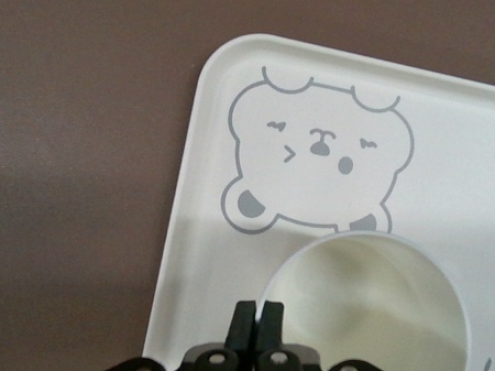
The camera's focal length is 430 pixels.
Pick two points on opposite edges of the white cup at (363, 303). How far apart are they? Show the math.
Physical size ≈ 9.3 cm
Edges: (273, 276), (466, 334)
Size in the image = √((466 - 273)² + (334 - 276)²) = 202 px
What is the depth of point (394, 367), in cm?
20.5
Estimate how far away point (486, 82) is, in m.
0.247
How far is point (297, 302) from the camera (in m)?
0.223
